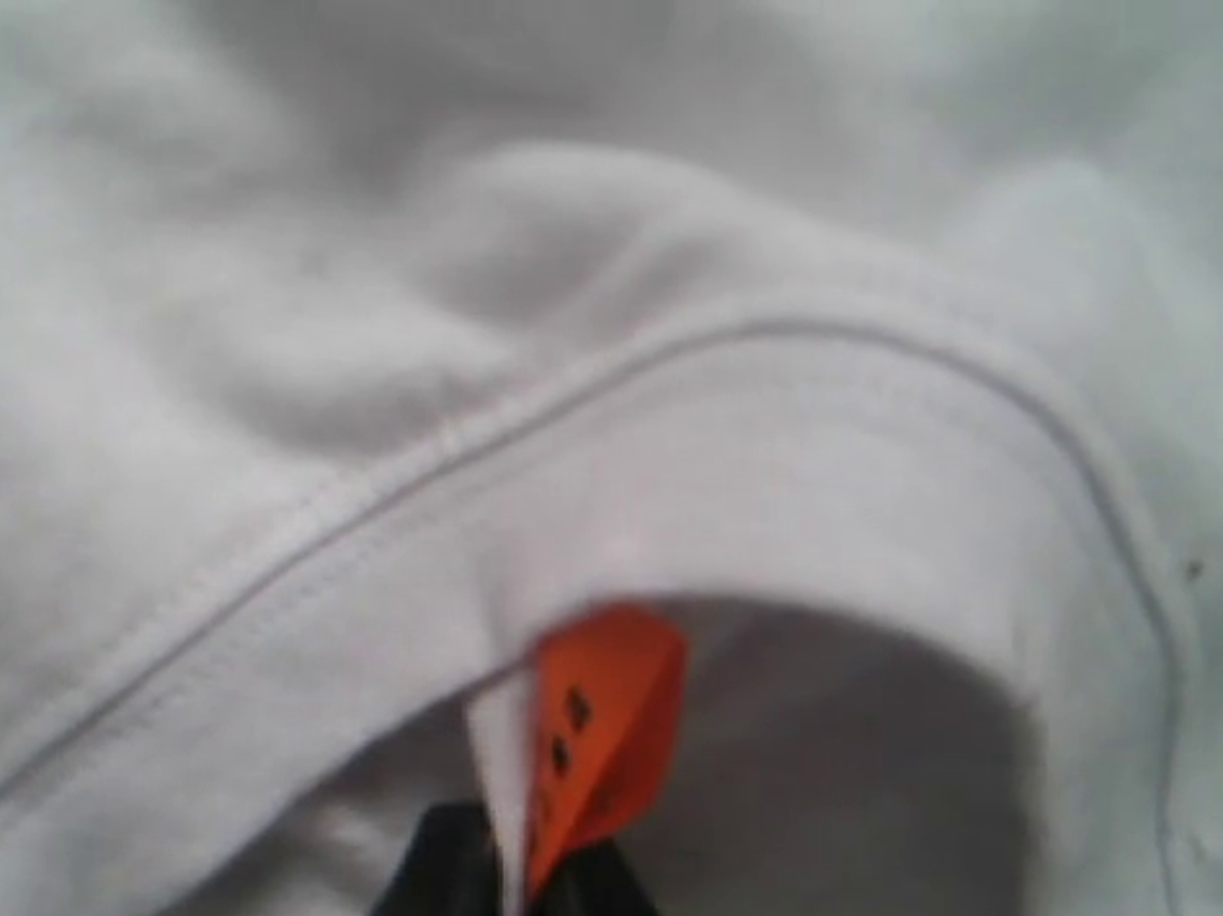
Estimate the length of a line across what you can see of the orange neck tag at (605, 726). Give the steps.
Real size ≈ 2.1 cm
Opposite edges: (599, 840), (612, 603)
Apparent size = √((612 - 599)² + (840 - 603)²) = 237 px
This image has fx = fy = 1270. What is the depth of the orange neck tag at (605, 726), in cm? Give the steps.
Distance from the camera = focal length × real size / apparent size = 1270 × 2.1 / 237 = 11.3 cm
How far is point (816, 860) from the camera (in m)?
0.125
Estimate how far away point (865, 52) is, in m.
0.113
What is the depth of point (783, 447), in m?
0.115
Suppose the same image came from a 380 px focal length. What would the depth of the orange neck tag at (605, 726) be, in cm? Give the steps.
Distance from the camera = focal length × real size / apparent size = 380 × 2.1 / 237 = 3.4 cm
